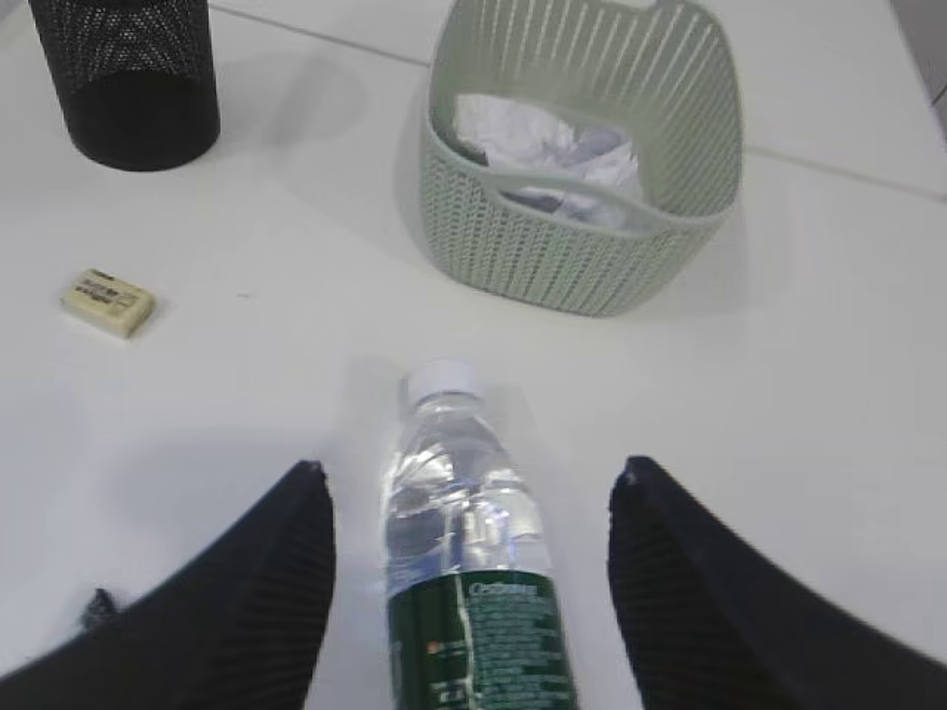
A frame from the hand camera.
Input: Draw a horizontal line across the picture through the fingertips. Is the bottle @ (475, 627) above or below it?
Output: Below.
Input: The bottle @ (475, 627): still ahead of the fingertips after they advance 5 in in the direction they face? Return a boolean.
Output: False
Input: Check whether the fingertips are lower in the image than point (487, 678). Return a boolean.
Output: False.
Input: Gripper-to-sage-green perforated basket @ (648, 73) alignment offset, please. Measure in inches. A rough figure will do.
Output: Right by 5 in, then up by 1 in.
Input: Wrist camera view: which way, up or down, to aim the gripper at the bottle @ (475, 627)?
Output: Down.
